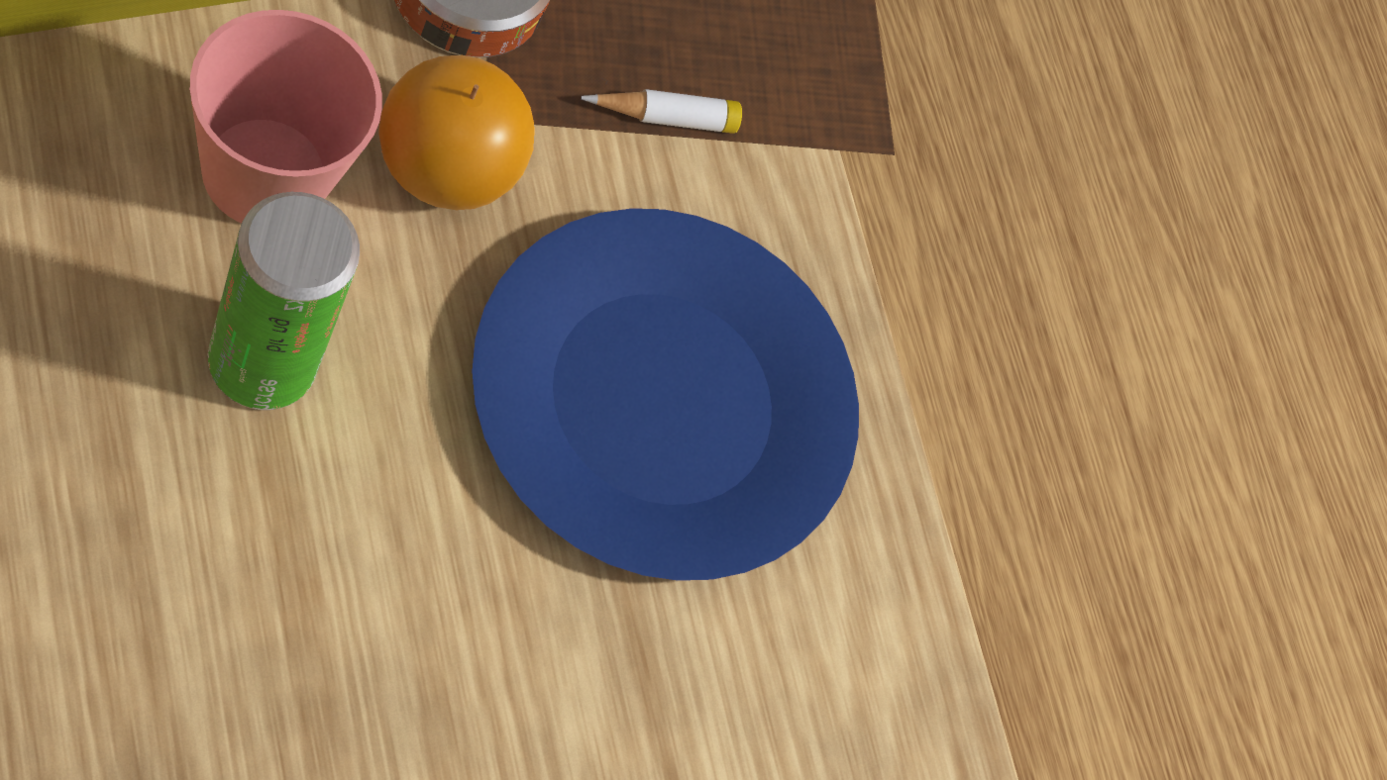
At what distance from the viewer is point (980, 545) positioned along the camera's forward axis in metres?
2.229

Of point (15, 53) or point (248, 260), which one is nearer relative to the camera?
point (248, 260)

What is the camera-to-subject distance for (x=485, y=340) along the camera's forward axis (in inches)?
43.34

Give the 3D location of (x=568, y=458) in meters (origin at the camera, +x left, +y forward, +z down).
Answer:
(0.062, 1.099, 0.034)

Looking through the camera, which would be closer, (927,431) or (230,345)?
(230,345)

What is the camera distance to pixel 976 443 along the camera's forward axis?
7.464 feet

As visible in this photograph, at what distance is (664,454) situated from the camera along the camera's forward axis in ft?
3.671

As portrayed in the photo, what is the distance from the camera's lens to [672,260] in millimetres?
1157

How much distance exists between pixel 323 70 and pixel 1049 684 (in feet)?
4.287

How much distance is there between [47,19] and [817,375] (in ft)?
1.413

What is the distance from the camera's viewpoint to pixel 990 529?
2.240 m

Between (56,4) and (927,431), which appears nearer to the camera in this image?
(56,4)

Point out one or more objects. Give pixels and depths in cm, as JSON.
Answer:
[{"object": "cup", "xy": [279, 107], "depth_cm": 111.7}, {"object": "marker", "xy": [674, 109], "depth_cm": 118.7}]

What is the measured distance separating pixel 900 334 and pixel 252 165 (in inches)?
52.85

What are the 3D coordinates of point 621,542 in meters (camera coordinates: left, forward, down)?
(0.035, 1.082, 0.075)

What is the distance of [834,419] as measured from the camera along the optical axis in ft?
3.758

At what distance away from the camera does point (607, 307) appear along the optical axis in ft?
3.748

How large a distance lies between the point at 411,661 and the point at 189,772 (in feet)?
0.377
